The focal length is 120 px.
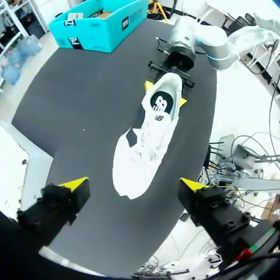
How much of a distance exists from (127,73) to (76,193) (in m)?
0.369

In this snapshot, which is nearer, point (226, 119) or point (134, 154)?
point (134, 154)

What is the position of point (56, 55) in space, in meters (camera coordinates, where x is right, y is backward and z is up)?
(-0.358, -0.345, 0.369)

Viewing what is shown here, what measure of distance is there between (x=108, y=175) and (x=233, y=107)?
1.801m

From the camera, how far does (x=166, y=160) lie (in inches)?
12.53

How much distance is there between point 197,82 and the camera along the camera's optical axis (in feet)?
1.207

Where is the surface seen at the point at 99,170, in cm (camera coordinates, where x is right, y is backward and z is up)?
(-10.2, -29.9, -8.0)

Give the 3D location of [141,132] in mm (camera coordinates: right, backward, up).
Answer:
(3, -239, 14)

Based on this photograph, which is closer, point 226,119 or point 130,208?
point 130,208

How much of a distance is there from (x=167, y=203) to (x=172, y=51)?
40.4 centimetres

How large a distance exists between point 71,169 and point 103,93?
23.5 cm

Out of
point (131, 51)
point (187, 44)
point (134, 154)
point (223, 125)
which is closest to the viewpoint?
point (134, 154)

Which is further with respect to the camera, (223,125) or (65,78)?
(223,125)

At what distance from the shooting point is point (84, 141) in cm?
30.6

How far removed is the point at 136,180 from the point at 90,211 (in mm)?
178

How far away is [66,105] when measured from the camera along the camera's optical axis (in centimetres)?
31.6

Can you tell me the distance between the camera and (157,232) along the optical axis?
286 mm

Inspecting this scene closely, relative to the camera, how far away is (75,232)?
259mm

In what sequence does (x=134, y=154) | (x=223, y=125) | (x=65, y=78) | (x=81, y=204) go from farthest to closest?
(x=223, y=125) > (x=65, y=78) > (x=134, y=154) > (x=81, y=204)

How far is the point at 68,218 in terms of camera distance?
0.199ft

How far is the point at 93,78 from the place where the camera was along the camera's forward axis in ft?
1.104

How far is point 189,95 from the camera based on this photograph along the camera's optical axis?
356 mm

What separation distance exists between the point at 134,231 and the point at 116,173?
0.195 meters
